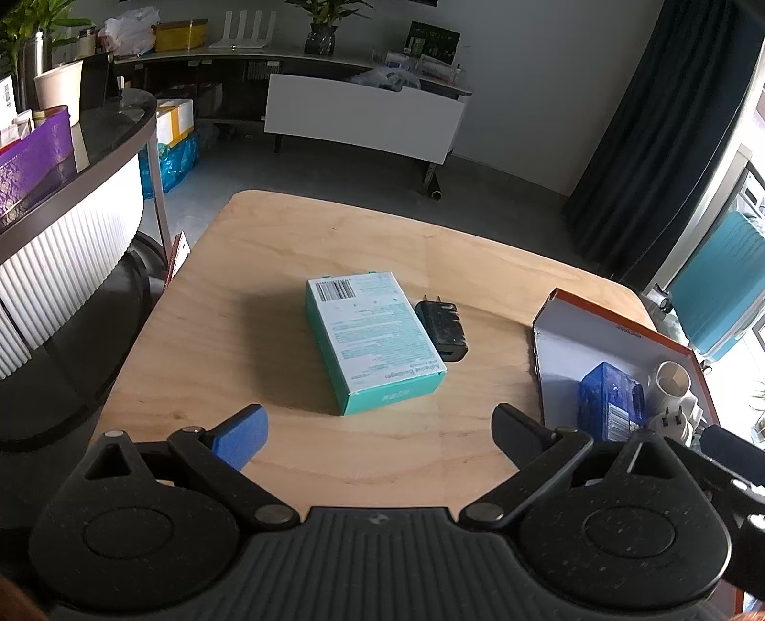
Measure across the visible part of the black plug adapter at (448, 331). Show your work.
Real span ~ 5.2 cm
Opposite edges: (430, 300), (463, 357)
Apparent span = sqrt((463 - 430)**2 + (357 - 300)**2) = 66 px
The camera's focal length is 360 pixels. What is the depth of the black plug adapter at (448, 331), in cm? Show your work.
Distance = focal length * real span / apparent span = 360 * 5.2 / 66 = 28.4 cm
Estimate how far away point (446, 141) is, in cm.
98.8
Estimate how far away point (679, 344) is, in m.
0.299
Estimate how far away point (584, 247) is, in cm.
126.4
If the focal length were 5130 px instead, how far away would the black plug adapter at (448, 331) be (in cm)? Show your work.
Distance = focal length * real span / apparent span = 5130 * 5.2 / 66 = 404.2 cm
